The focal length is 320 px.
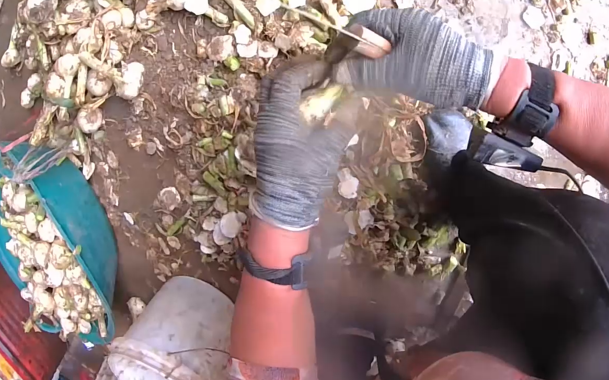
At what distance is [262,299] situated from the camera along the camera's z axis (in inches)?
11.18

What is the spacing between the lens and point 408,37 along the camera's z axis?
0.214 metres

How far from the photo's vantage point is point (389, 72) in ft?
0.748

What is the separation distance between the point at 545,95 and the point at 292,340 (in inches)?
12.33

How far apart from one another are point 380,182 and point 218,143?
25.7cm

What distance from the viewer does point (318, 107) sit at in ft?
0.901

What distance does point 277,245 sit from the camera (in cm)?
27.1

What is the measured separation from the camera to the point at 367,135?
429 mm

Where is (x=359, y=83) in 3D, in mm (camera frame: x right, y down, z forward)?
(42, -85, 243)

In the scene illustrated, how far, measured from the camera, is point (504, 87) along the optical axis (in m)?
0.197

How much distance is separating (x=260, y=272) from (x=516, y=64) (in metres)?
0.273

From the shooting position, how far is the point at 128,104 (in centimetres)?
52.0

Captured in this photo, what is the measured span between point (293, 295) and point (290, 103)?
169 mm

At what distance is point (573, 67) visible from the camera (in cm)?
37.5

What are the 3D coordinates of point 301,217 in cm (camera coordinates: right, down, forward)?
(-0.2, 2.3, 26.8)

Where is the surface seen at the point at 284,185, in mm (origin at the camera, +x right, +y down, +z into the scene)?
(-16, -4, 258)
